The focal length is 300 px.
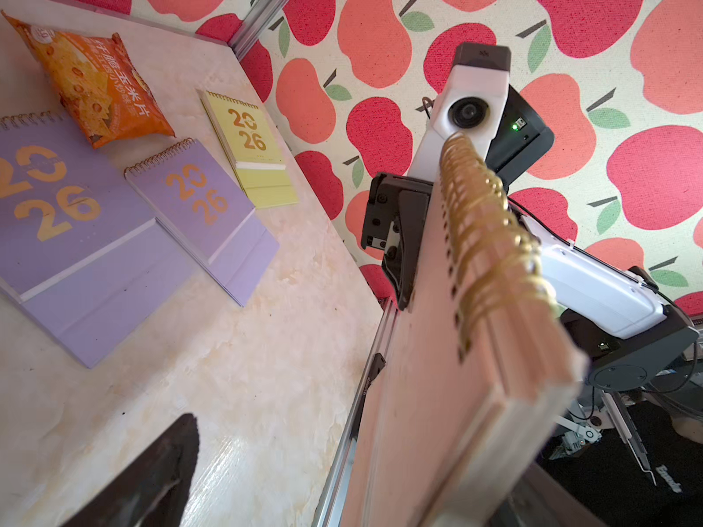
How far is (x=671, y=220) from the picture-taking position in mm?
618

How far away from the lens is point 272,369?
42.0 cm

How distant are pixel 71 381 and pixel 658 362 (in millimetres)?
622

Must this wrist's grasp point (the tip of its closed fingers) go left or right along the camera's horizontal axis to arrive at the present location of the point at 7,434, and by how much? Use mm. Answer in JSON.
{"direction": "left", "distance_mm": 245}

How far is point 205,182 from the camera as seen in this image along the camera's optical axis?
16.72 inches

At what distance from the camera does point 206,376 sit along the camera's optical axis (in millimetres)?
335

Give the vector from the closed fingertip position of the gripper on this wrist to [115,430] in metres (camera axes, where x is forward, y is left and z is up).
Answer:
(0.154, 0.204, -0.092)

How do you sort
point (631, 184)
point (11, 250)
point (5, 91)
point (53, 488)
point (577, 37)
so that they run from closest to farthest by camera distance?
point (53, 488) < point (11, 250) < point (5, 91) < point (577, 37) < point (631, 184)

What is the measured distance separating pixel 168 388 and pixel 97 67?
1.125 ft

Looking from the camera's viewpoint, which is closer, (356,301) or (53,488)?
(53,488)

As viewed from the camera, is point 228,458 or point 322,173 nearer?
point 228,458

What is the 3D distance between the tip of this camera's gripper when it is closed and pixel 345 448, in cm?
45.1

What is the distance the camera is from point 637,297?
1.161 feet

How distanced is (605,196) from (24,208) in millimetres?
893

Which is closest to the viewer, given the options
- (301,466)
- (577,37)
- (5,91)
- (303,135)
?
(5,91)

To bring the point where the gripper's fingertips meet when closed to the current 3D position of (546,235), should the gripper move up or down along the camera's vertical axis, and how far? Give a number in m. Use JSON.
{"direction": "up", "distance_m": 0.076}

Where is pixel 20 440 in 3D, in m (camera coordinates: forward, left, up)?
(0.200, 0.248, -0.124)

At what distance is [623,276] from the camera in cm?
36.2

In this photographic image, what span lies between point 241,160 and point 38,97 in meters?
0.27

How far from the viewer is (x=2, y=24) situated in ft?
0.92

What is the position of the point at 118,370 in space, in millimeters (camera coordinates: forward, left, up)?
(265, 224, -96)

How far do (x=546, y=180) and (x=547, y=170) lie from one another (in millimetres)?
19

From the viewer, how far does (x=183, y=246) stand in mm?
368

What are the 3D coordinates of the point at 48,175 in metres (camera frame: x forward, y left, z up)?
(0.270, 0.307, 0.084)

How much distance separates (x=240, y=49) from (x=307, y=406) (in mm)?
758

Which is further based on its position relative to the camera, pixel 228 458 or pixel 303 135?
pixel 303 135

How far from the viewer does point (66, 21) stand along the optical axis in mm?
340
